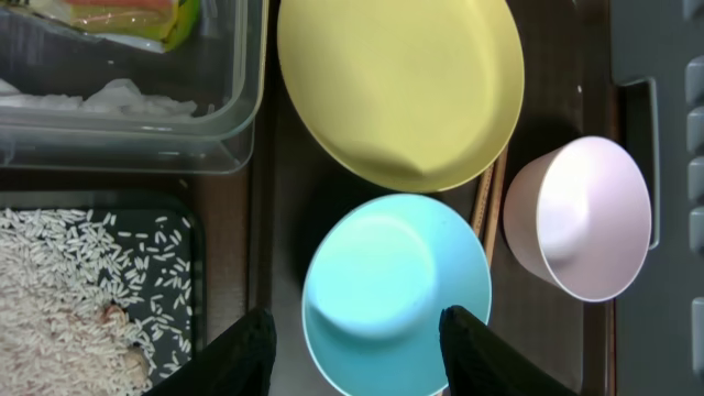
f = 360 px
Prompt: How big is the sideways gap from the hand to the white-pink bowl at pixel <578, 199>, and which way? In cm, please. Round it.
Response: I need to move sideways to line up with the white-pink bowl at pixel <578, 199>, and the move is 19 centimetres right.

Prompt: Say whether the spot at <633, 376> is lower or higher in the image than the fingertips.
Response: The spot at <633, 376> is lower in the image.

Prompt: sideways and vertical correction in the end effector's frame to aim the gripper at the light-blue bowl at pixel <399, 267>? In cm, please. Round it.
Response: To line the gripper up with the light-blue bowl at pixel <399, 267> in its own frame, it should move 3 centimetres right and 8 centimetres down.

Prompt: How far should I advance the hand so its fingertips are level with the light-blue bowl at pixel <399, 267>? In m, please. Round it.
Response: Along the gripper's pointing direction, the light-blue bowl at pixel <399, 267> lies ahead of the fingertips by 0.13 metres.

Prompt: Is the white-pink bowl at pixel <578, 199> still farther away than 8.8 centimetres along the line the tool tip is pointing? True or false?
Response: True.

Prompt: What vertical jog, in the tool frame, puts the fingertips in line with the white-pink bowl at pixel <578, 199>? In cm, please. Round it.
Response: The TCP, moving up or down in the gripper's frame to center on the white-pink bowl at pixel <578, 199>, needs to go 6 centimetres down.

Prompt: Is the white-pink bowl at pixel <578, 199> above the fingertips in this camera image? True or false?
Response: True.

